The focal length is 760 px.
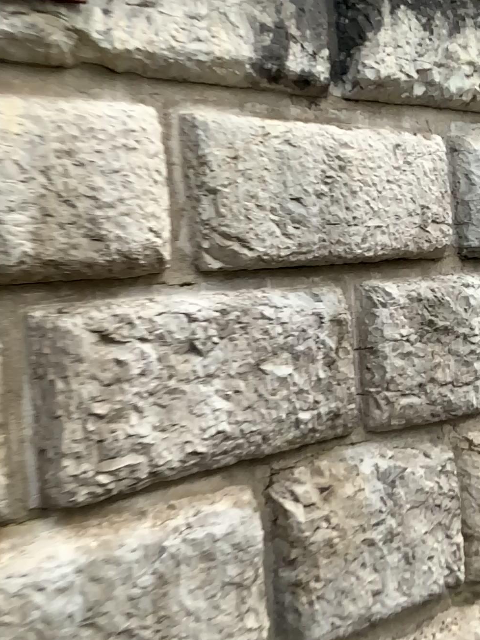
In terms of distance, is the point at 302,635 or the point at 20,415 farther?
the point at 302,635

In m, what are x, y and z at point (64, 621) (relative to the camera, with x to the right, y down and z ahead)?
(-0.33, 0.57, 1.48)

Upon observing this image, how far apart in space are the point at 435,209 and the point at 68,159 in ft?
3.53

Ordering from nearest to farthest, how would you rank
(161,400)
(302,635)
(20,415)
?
(20,415), (161,400), (302,635)

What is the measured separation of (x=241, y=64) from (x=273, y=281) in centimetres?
52

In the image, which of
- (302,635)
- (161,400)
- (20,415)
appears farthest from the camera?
(302,635)

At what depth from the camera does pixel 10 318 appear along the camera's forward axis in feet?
4.83

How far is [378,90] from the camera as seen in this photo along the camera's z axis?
80.1 inches

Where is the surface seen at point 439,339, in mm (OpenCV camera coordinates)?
(549, 53, 2096)

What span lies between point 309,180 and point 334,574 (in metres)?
0.95

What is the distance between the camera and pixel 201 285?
1750 mm

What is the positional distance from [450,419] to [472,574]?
44cm

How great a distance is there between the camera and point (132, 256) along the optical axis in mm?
1579

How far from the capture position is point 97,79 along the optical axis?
163 cm

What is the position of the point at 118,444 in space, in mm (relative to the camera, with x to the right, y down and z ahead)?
(-244, 249, 1551)

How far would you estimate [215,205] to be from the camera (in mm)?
1724

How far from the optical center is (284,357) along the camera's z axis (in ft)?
5.83

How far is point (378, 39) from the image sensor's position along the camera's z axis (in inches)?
79.0

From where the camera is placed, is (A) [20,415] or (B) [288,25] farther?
(B) [288,25]

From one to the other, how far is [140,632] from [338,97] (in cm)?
136

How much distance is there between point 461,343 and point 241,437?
2.54ft

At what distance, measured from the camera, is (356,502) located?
6.24 ft
